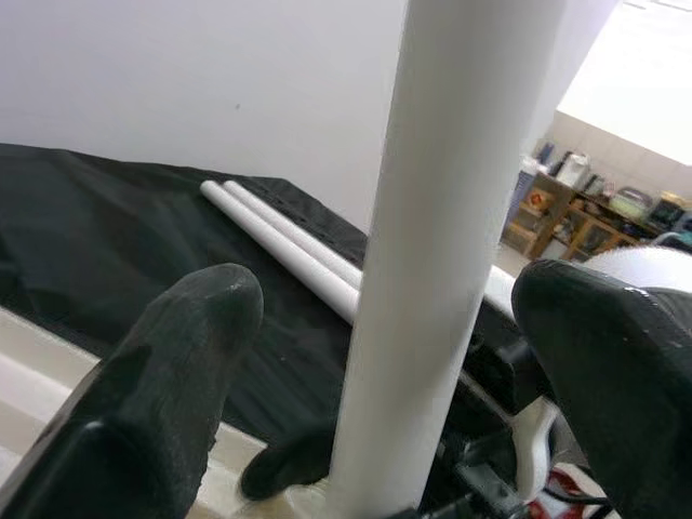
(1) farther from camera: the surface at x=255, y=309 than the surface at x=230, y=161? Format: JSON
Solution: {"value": false}
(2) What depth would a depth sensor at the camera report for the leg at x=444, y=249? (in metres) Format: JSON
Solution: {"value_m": 0.092}
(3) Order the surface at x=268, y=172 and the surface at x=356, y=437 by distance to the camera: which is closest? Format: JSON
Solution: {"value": "surface at x=356, y=437"}
